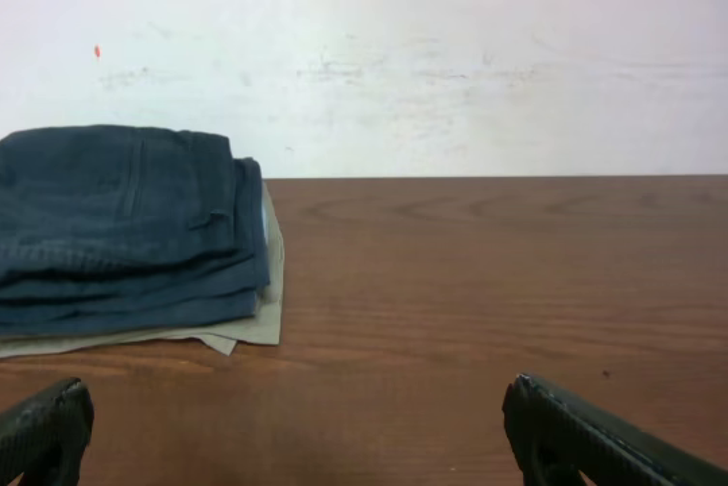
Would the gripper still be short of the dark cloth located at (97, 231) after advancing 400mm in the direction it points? no
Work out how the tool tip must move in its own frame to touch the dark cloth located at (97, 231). left 0.157m, down 0.069m, forward 0.237m
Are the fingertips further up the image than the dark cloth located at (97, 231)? no
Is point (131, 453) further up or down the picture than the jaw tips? down
